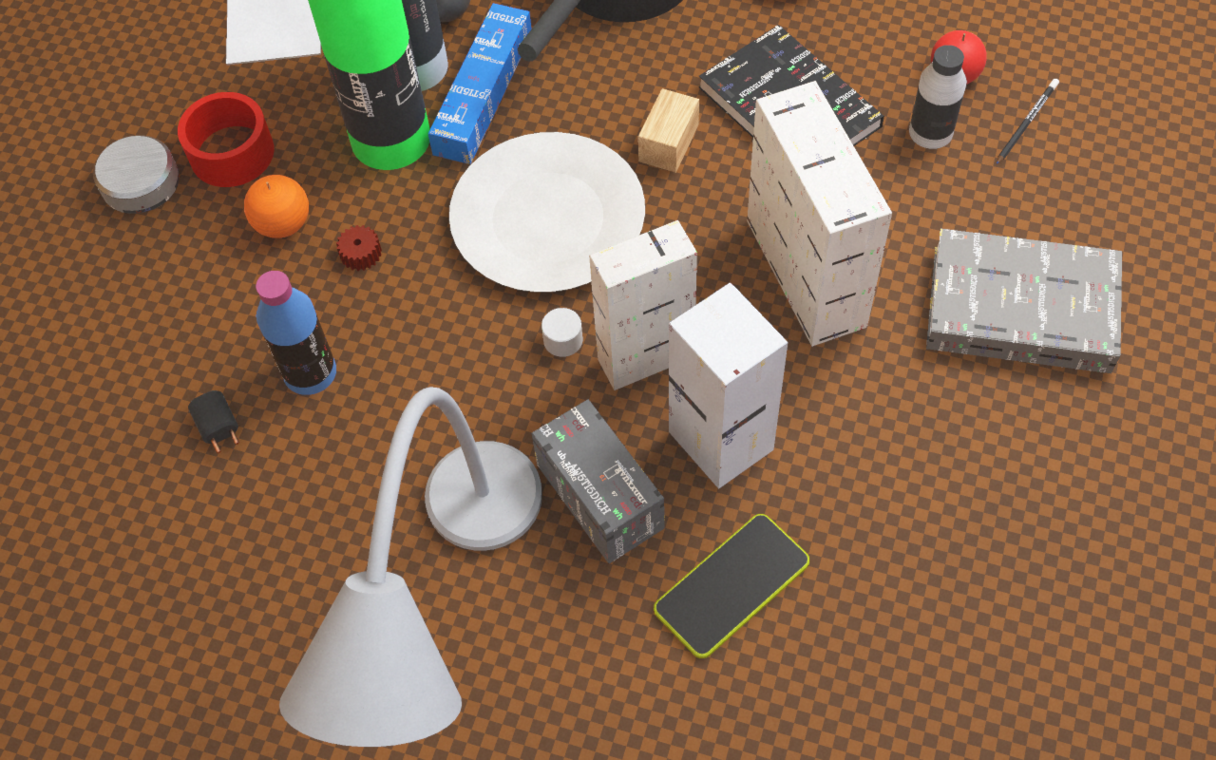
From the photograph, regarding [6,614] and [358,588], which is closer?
[358,588]

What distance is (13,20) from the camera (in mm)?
1735

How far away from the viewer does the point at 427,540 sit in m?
1.388

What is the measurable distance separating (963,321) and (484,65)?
1.937 ft

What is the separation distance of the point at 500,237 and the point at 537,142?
0.122 metres

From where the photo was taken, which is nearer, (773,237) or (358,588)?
(358,588)

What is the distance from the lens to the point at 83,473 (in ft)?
4.712

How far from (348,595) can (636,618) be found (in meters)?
0.406

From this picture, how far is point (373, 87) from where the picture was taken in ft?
4.889

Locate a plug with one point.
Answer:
(214, 418)

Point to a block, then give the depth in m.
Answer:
(668, 130), 1.562 m

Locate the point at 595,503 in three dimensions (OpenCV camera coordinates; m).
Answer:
(-0.011, 0.110, 1.325)

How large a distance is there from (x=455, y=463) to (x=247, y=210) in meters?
0.363

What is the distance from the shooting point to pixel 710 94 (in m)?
1.636

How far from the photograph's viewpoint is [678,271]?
132.7cm

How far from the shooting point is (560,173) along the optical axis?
1589mm

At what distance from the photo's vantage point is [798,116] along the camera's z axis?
1.372 metres

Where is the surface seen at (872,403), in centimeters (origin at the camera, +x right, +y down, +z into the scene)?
(25.8, 2.3, 144.2)

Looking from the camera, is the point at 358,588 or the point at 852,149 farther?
the point at 852,149
